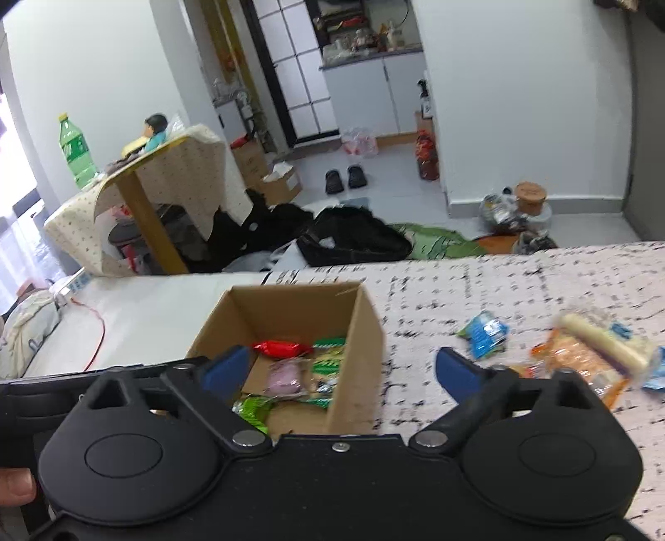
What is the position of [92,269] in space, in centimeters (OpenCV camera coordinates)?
(-64.0, -1.0, 61.3)

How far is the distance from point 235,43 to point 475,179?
271.3 cm

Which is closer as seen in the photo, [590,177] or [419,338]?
[419,338]

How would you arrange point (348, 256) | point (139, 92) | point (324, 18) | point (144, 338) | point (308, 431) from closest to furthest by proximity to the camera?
point (308, 431), point (144, 338), point (348, 256), point (139, 92), point (324, 18)

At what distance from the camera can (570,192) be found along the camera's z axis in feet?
3.587

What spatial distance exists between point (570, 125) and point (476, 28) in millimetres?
549

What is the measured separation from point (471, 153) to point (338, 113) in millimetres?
1470

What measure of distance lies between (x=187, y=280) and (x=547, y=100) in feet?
4.526

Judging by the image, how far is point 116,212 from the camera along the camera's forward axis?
1233 mm

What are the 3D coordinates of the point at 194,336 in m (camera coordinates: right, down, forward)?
(-0.225, 0.097, 0.437)

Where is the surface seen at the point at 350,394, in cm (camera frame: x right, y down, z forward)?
(0.7, 8.7, 21.3)

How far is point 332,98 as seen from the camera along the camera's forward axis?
2208 mm

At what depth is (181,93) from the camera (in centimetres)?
121.0

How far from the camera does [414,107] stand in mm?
2090

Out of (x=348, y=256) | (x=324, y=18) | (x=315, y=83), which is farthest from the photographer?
(x=315, y=83)

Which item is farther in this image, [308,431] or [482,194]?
[482,194]

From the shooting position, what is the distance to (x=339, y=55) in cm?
200.2

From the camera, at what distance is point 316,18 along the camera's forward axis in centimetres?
208.5

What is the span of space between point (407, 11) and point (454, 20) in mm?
1686

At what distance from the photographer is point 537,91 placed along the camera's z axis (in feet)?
2.925

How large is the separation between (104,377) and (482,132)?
1.373 m

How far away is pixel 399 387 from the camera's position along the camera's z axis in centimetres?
29.6

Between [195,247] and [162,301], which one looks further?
[195,247]
